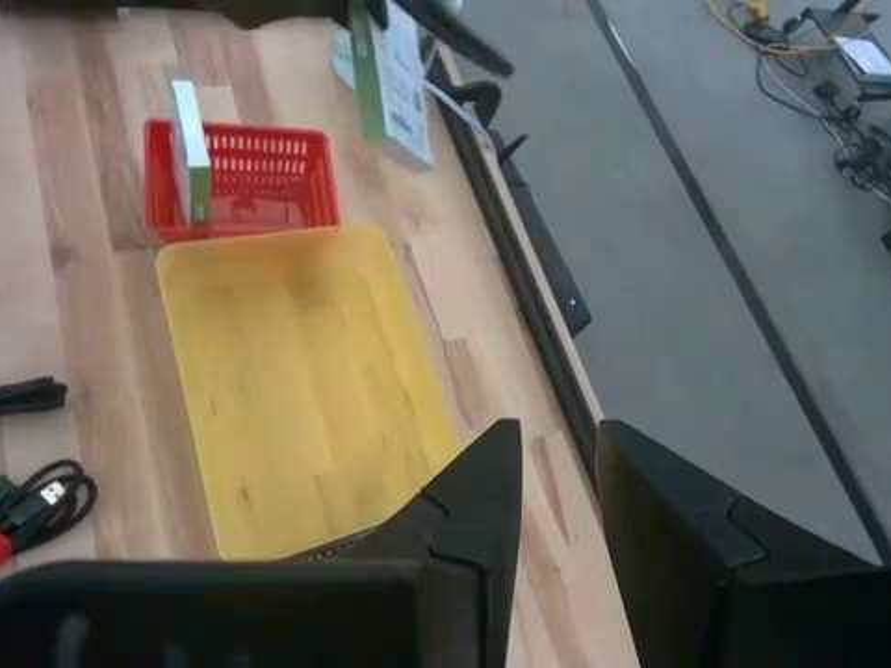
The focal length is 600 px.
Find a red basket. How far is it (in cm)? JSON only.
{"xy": [271, 160], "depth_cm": 57.6}
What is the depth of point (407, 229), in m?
0.631
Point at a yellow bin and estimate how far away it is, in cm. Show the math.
Pixel: (312, 396)
Edge pixels: (281, 235), (346, 534)
Apparent span = √((346 − 281)² + (534 − 235)²) = 306 px
Real span ≈ 25.6 cm
Distance from the camera = focal length × real span ÷ apparent span = 600 × 25.6 ÷ 306 = 50.2 cm
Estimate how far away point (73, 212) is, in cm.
51.2
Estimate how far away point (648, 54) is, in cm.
245.9
